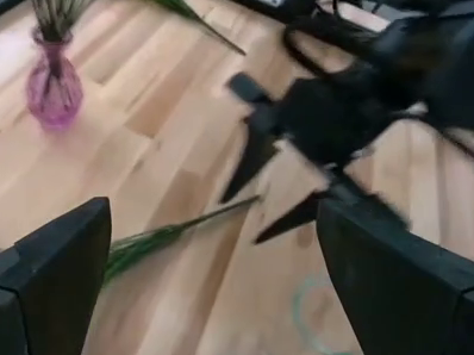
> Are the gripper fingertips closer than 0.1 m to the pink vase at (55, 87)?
no
